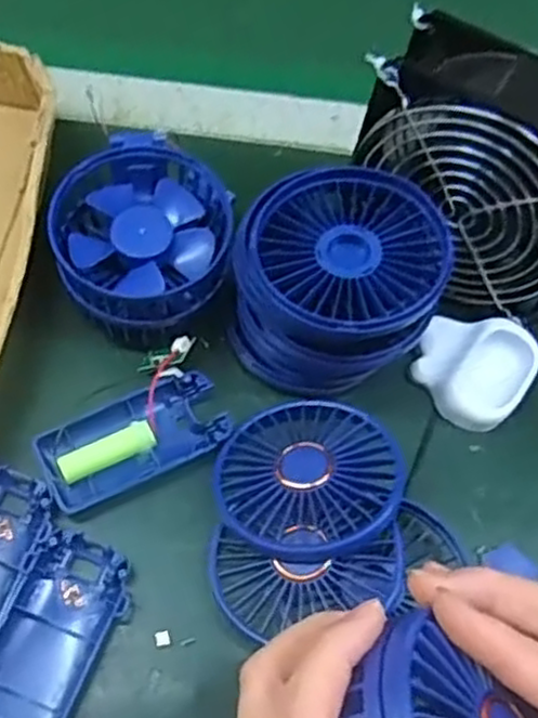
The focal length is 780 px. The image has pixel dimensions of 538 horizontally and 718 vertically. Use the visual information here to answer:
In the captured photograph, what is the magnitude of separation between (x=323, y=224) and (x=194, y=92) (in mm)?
175

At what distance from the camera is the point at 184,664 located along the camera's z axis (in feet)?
1.127

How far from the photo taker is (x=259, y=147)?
1.593 ft

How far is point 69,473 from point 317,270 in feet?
0.491

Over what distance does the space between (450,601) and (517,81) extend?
23.1 cm

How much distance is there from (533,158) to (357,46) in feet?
0.748

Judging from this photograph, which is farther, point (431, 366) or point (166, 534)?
point (431, 366)

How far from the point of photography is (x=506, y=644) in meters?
0.232

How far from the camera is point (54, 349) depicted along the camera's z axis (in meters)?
0.433

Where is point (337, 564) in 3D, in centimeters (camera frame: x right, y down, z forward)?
(3.0, 9.3, 34.9)

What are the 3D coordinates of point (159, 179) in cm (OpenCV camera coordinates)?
(-5.8, -9.2, 41.5)

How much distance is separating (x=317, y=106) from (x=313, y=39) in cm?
7.7

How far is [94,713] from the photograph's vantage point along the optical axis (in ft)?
1.077

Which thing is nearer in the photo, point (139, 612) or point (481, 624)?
point (481, 624)

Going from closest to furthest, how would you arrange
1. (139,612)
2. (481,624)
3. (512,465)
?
(481,624) < (139,612) < (512,465)

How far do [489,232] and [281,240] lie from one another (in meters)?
0.101

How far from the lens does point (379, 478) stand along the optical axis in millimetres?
359

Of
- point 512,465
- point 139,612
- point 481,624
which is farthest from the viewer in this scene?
point 512,465

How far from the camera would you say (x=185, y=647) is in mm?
347

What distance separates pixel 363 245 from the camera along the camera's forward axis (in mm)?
369

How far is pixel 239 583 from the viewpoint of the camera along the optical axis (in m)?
0.353

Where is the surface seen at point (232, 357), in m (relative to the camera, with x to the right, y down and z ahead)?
(-0.020, 0.000, 0.420)

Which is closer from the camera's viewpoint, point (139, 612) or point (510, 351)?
point (139, 612)
